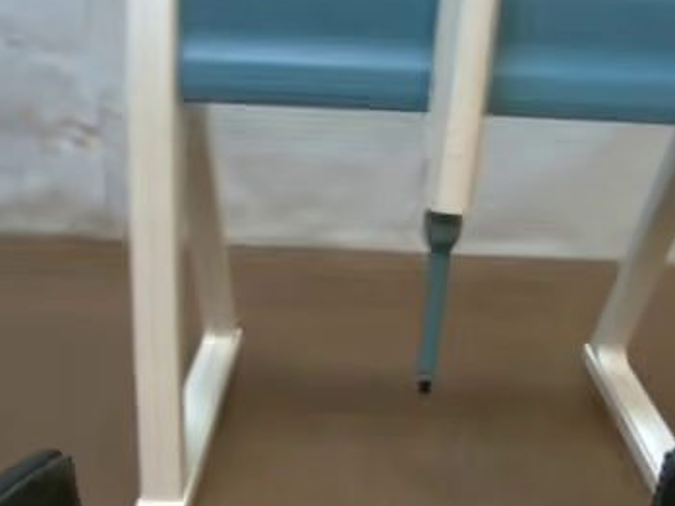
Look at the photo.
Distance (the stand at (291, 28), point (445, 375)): 27.1 cm
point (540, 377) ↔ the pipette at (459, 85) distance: 26.5 cm
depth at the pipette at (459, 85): 27.4 cm
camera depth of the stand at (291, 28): 29.6 cm
